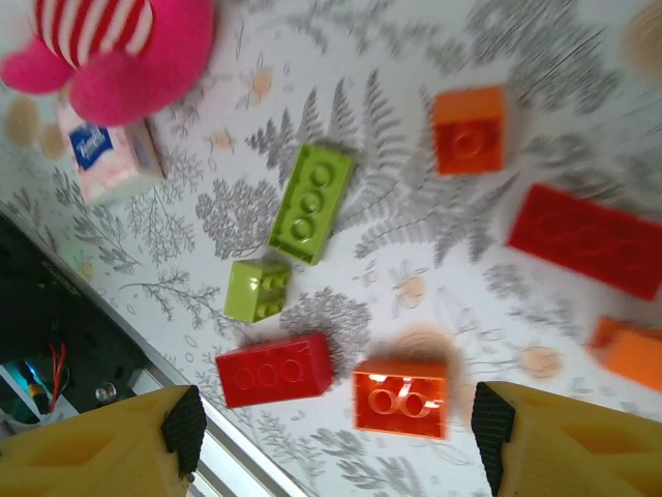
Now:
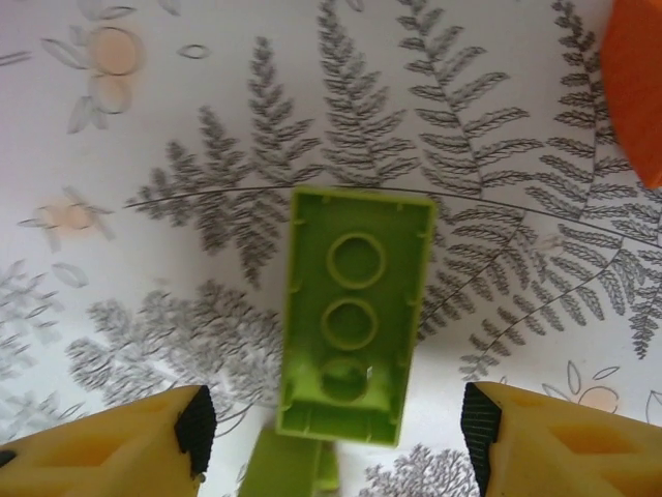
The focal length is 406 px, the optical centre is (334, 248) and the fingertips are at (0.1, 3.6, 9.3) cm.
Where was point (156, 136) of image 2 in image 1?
[265, 115]
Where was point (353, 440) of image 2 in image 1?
[295, 260]
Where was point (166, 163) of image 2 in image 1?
[264, 127]
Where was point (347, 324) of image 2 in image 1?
[308, 203]
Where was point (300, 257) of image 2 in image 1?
[298, 173]
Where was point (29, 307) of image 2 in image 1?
[191, 173]
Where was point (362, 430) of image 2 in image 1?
[300, 255]
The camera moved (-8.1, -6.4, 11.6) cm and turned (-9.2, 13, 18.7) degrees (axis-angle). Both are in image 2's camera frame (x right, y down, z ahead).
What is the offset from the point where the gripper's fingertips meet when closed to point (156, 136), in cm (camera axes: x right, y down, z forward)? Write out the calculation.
Match in image 1: (265, 115)
Lens distortion: small
Corrected for the turn = (265, 115) rotated by (9.2, -13, -18.7) degrees = (99, 75)
Shift in y = 75 - 136 = -61 px
Pixels from centre = 75 - 248 = -173 px
Depth = (focal length * move down - pixels from centre * move ahead) / shift = (406 * (-6.4) - (-173) * 11.6) / (-61) = (-2598.4 - (-2006.8)) / (-61) = -591.6 / (-61) = 9.7 cm
Right of the camera = (x - centre x) * depth / focal length = (156 - 334) * 9.7 / 406 = -4.3 cm
Down from the camera = (y - centre y) * depth / focal length = (136 - 248) * 9.7 / 406 = -2.7 cm
From the fingertips = (right, down, depth) - fingertips = (-4.3, -2.7, 9.7) - (0.1, 3.6, 9.3) = (-4.4, -6.3, 0.4) cm
Between the fingers? no
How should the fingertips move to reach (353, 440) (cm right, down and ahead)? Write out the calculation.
Match in image 1: (295, 260)
Lens distortion: small
Corrected for the turn = (295, 260) rotated by (9.2, -13, -18.7) degrees = (195, 223)
Shift in y = 223 - 440 = -217 px
Pixels from centre = 223 - 248 = -25 px
Depth = (focal length * move down - pixels from centre * move ahead) / shift = (406 * (-6.4) - (-25) * 11.6) / (-217) = (-2598.4 - (-290)) / (-217) = -2308.4 / (-217) = 10.6 cm
Right of the camera = (x - centre x) * depth / focal length = (353 - 334) * 10.6 / 406 = 0.5 cm
Down from the camera = (y - centre y) * depth / focal length = (440 - 248) * 10.6 / 406 = 5.0 cm
From the fingertips = (right, down, depth) - fingertips = (0.5, 5.0, 10.6) - (0.1, 3.6, 9.3) = (0.4, 1.4, 1.3) cm
Between the fingers? no
